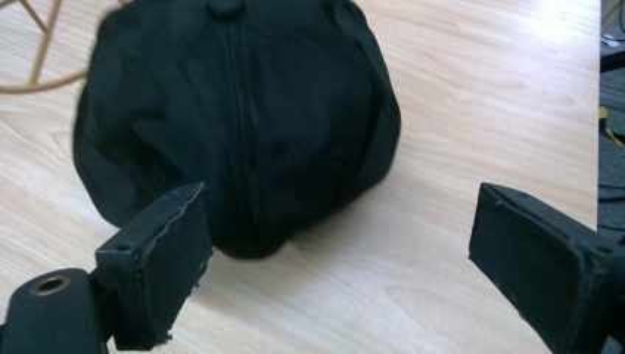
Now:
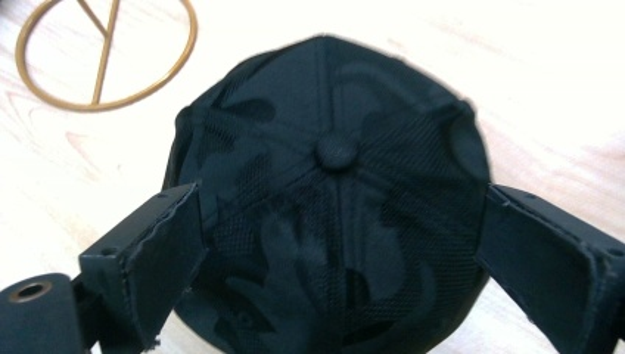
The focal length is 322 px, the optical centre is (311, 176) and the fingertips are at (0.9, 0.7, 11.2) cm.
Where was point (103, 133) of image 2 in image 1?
[40, 109]
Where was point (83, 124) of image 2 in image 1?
[19, 104]
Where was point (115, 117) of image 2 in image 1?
[52, 94]
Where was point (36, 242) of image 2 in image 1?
out of view
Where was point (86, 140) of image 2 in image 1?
[21, 117]
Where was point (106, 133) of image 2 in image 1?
[43, 109]
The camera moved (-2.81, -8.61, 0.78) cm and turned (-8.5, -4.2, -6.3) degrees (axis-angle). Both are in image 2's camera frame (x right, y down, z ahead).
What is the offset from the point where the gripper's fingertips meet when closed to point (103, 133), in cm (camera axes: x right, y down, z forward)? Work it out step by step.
Same point in image 1: (40, 109)
Lens distortion: small
Without the rotation = (40, 109) rotated by (8.5, 4.2, 6.3) degrees = (78, 34)
Disparity in y = 34 - 133 = -99 px
Pixels from centre = 34 - 176 = -142 px
Depth = (focal length × move down - pixels from centre × move ahead) / disparity = (322 × (-8.61) - (-142) × 0.78) / (-99) = (-2772.42 - (-110.76)) / (-99) = -2661.66 / (-99) = 26.9 cm
Right of the camera ≈ -17.6 cm
Down from the camera ≈ -3.7 cm
From the fingertips = (right, down, depth) - fingertips = (-17.6, -3.7, 26.9) - (0.9, 0.7, 11.2) = (-18.5, -4.4, 15.7) cm
If I closed now, would that point be between the fingertips? no
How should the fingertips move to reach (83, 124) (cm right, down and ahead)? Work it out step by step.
Same point in image 1: (19, 104)
Lens distortion: small
Without the rotation = (19, 104) rotated by (8.5, 4.2, 6.3) degrees = (58, 27)
Disparity in y = 27 - 124 = -97 px
Pixels from centre = 27 - 176 = -149 px
Depth = (focal length × move down - pixels from centre × move ahead) / disparity = (322 × (-8.61) - (-149) × 0.78) / (-97) = (-2772.42 - (-116.22)) / (-97) = -2656.2 / (-97) = 27.4 cm
Right of the camera ≈ -19.7 cm
Down from the camera ≈ -4.5 cm
From the fingertips = (right, down, depth) - fingertips = (-19.7, -4.5, 27.4) - (0.9, 0.7, 11.2) = (-20.6, -5.2, 16.2) cm
If I closed now, would that point be between the fingertips? no
